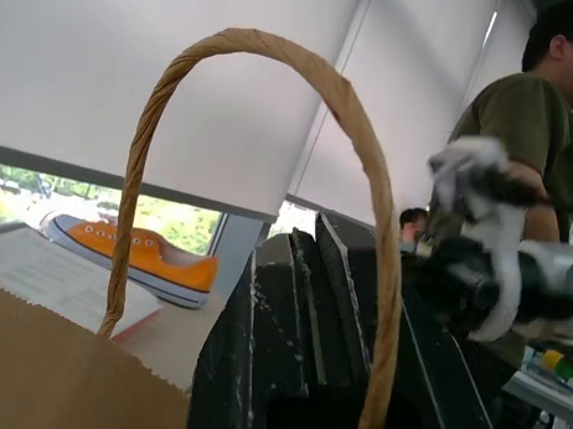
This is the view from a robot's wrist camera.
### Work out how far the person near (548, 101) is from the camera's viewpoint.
0.98m

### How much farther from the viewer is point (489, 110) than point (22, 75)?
0.32m

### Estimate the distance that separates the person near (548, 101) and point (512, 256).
0.78m

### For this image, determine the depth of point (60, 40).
0.69m

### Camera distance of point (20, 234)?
0.58m

